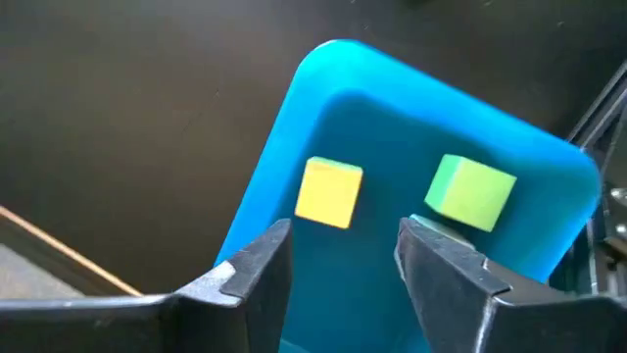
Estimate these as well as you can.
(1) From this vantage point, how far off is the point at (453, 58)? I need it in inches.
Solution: 7.1 inches
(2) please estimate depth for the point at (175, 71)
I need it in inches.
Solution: 7.8 inches
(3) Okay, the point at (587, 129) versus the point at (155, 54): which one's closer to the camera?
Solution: The point at (587, 129)
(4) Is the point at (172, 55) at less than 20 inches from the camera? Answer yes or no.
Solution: Yes
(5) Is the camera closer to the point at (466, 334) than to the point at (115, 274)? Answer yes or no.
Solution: Yes
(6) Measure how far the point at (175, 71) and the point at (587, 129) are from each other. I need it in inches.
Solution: 9.4 inches
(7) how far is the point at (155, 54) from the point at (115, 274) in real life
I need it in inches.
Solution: 6.1 inches
